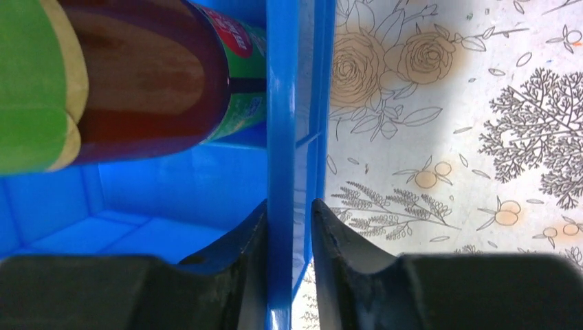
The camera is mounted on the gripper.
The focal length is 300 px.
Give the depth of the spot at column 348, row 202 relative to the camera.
18.9 cm
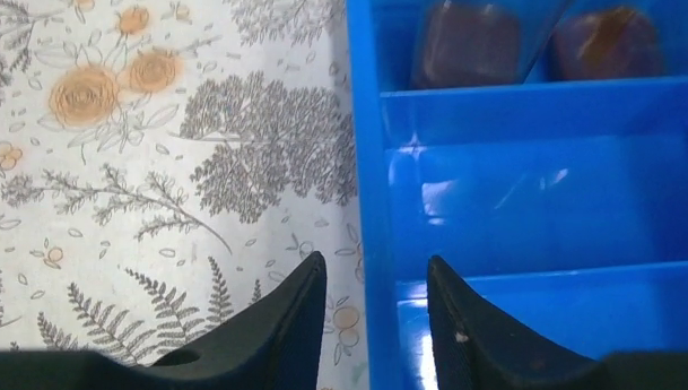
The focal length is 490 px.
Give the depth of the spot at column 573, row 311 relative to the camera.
23.2 cm
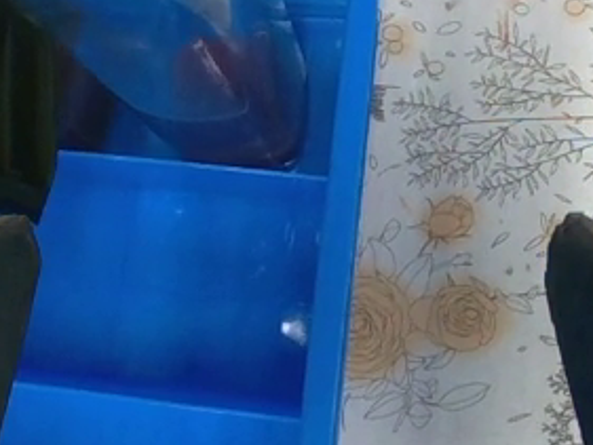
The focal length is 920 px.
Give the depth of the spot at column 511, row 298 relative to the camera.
37.0 cm
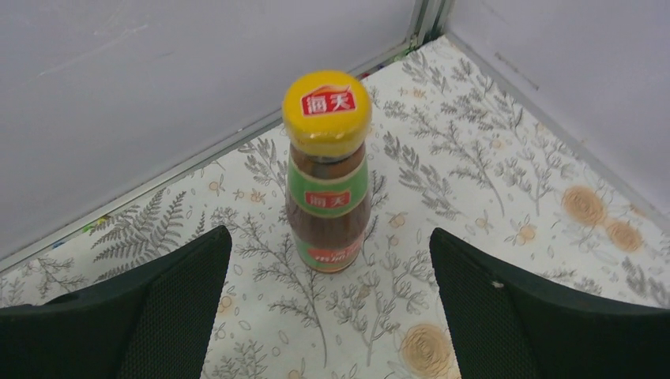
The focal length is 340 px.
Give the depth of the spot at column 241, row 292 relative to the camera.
27.6 cm
